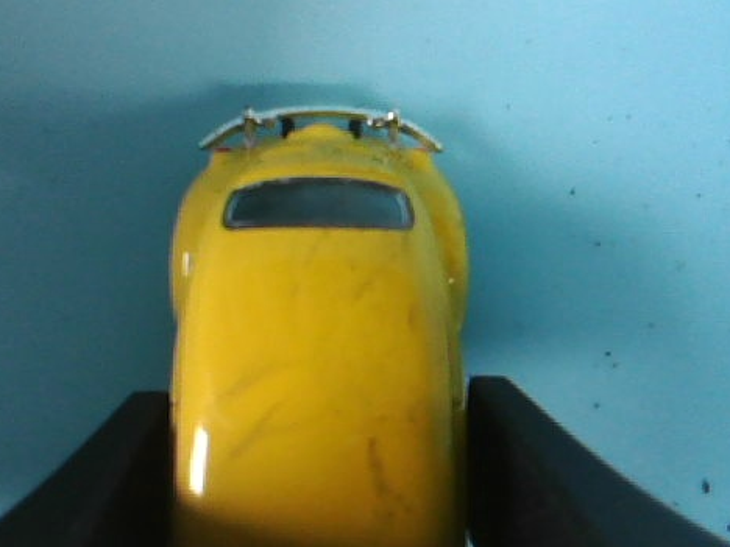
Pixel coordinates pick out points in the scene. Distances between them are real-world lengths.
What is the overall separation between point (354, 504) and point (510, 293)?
6.8 centimetres

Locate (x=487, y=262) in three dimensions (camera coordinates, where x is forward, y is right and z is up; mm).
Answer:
(145, 23, 2)

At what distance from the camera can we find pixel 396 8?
14.5 cm

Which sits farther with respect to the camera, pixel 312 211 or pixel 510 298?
pixel 510 298

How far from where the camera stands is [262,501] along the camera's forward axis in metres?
0.087

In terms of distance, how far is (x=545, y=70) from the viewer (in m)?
0.146

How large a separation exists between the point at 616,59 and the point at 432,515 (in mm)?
98

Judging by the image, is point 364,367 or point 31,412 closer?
point 364,367

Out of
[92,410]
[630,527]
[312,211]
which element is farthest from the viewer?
[92,410]

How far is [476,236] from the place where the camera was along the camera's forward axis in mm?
145

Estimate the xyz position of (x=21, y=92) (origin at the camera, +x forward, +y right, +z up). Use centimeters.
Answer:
(14.3, -6.6, 3.4)

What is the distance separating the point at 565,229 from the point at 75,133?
94mm

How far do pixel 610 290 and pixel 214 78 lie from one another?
85 mm

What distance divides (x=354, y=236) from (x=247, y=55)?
0.203 ft

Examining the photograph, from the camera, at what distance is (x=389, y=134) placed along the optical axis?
0.138 m

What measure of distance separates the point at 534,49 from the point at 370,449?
9.1cm

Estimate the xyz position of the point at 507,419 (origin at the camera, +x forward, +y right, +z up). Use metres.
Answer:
(0.098, 0.018, -0.018)

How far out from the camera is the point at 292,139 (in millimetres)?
118

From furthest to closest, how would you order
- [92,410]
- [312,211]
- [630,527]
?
1. [92,410]
2. [312,211]
3. [630,527]

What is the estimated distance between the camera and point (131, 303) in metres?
0.143

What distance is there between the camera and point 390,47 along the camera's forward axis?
0.474ft

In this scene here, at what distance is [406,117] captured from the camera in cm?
14.4

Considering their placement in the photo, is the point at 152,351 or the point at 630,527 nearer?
the point at 630,527
